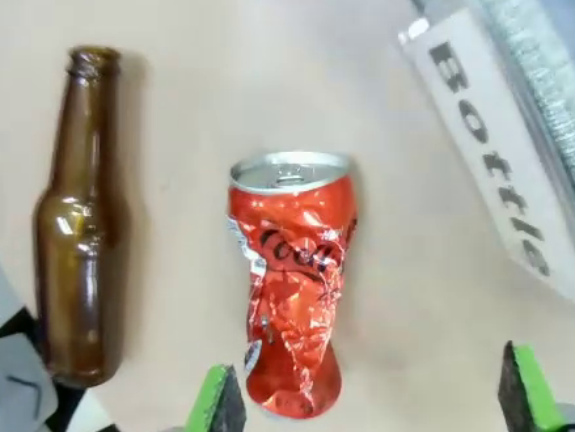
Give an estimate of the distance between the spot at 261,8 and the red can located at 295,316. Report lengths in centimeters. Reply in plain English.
The actual distance between the spot at 261,8 and the red can located at 295,316 is close to 13.8 centimeters.
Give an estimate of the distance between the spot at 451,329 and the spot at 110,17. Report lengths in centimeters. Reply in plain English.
The actual distance between the spot at 451,329 and the spot at 110,17 is close to 23.8 centimeters.
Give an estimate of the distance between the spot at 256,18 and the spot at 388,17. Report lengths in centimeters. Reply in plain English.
The actual distance between the spot at 256,18 and the spot at 388,17 is close to 5.9 centimeters.
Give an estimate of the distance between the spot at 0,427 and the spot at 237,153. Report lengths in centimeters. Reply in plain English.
The actual distance between the spot at 0,427 and the spot at 237,153 is close to 88.1 centimeters.
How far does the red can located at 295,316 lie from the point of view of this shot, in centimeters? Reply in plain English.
The red can located at 295,316 appears at a camera distance of 20.1 centimeters.
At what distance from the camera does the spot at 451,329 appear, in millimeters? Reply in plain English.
Looking through the camera, the spot at 451,329 is about 228 millimeters away.
